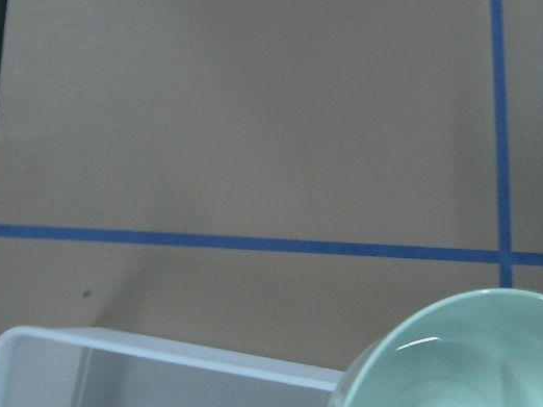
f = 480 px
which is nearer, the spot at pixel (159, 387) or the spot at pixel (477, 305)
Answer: The spot at pixel (477, 305).
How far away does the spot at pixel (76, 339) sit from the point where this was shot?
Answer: 11.2 inches.
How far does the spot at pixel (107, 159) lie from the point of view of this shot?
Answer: 14.2 inches.
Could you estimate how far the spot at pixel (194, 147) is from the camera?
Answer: 14.2 inches.
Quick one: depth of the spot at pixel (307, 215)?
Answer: 14.0 inches.
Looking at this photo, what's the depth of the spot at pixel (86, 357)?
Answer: 13.3 inches.
